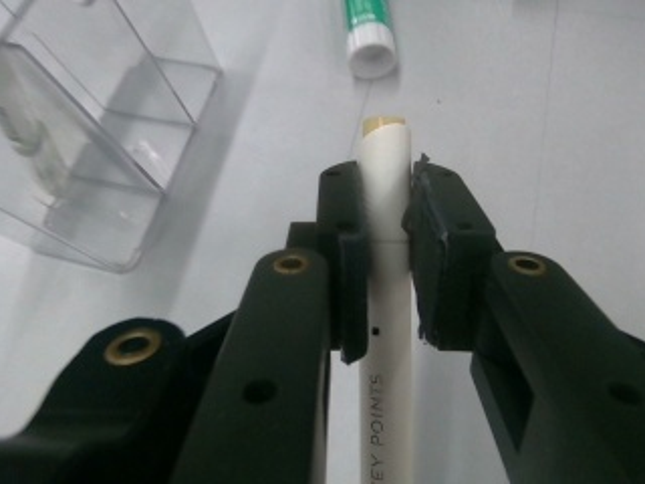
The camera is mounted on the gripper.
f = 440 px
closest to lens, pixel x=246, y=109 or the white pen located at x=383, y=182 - the white pen located at x=383, y=182
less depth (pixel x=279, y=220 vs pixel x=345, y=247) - pixel x=345, y=247
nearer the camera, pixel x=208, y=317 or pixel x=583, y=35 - pixel x=208, y=317
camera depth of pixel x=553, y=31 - 23.1 centimetres
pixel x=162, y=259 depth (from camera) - 21.1 centimetres
